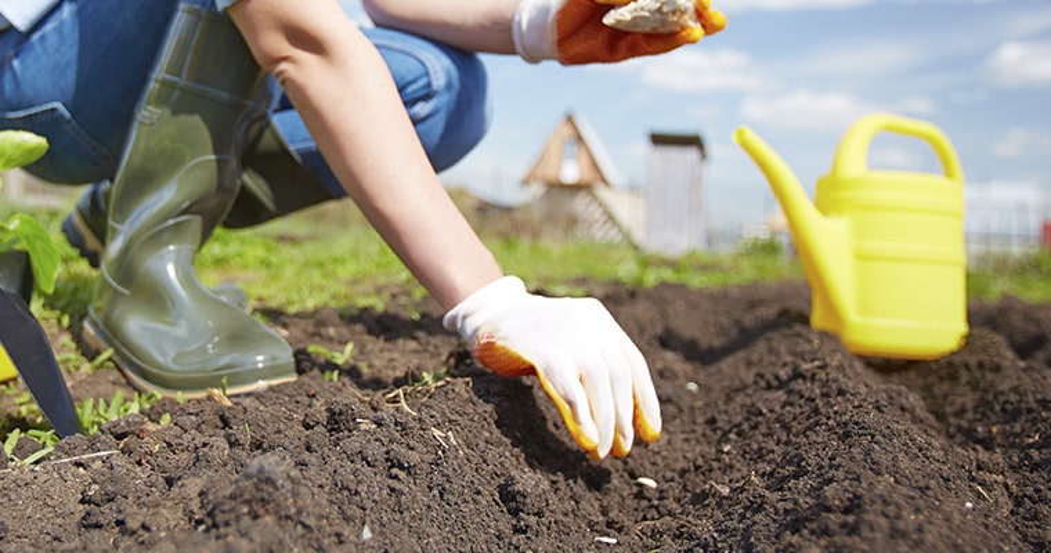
To fit around the gardening glove at (564, 360), the fingers should spread 0.3 feet.
The yellow watering can lies at roughly 5.3 feet from the camera.
Relative to the camera, the watering can spout sits at a depth of 5.3 feet.
The picture puts the gardening glove at (564, 360) at a depth of 3.4 feet.
